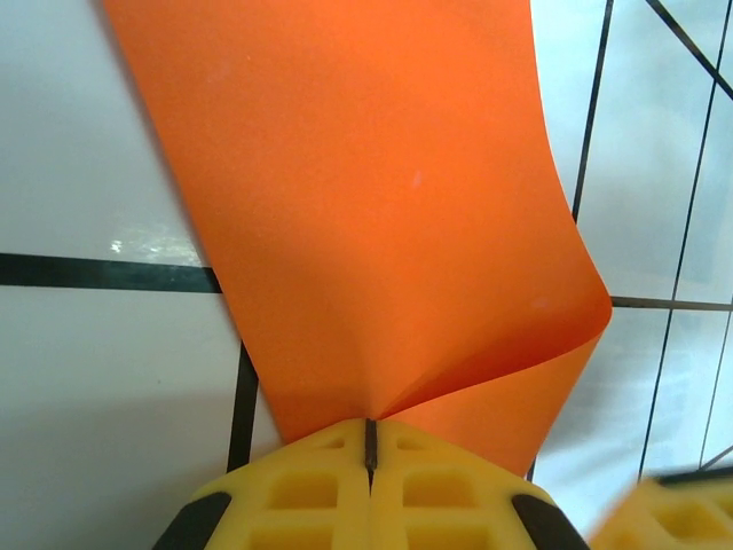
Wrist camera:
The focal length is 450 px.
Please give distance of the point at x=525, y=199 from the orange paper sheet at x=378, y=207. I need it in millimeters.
50

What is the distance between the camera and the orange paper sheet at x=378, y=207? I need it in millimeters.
89

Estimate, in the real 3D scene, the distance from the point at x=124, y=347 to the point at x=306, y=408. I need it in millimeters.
35

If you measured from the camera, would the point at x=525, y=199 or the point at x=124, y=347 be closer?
point at x=124, y=347

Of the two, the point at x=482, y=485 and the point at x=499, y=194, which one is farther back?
point at x=499, y=194

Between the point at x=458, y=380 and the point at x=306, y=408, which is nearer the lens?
point at x=306, y=408

